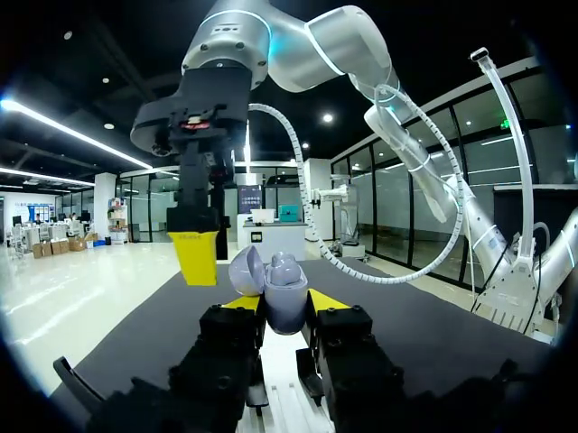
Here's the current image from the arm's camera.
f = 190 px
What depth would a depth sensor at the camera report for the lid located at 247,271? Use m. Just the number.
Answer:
0.10
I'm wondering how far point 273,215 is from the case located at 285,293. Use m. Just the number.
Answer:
2.96
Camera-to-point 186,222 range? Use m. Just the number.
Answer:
0.08
